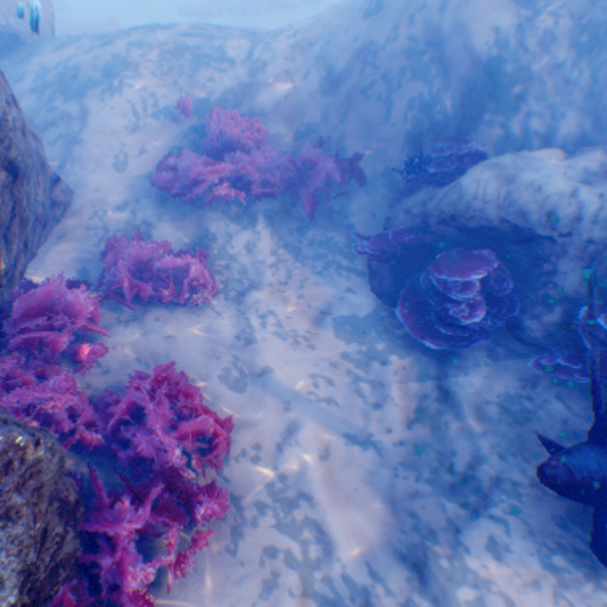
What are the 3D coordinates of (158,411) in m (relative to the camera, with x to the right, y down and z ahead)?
(-1.45, 1.08, 4.84)

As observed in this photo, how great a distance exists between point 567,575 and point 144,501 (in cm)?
371

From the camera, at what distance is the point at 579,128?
8.92 metres

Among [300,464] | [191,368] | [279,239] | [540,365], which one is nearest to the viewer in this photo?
[300,464]

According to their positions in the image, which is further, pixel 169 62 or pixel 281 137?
pixel 169 62

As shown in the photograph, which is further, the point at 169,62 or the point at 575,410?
the point at 169,62

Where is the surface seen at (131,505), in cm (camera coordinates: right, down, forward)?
(-144, 170, 402)

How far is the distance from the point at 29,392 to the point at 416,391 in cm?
428

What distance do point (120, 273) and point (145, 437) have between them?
3202mm

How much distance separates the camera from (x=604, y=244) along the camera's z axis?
6.89 meters

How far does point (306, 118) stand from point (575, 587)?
8158 mm

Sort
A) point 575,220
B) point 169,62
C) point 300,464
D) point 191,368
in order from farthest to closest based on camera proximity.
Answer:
point 169,62
point 575,220
point 191,368
point 300,464

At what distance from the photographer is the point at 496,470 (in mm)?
5519

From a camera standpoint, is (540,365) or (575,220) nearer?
(540,365)

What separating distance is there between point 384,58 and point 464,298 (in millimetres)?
5249

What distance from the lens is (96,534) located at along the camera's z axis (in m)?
4.04

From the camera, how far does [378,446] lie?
220 inches

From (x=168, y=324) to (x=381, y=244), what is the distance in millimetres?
3465

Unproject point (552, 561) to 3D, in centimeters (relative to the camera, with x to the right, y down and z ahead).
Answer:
(215, 229, 479)

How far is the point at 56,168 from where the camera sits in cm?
920

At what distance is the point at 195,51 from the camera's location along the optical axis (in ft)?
36.3

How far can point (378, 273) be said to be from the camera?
26.1 feet

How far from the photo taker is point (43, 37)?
13816mm
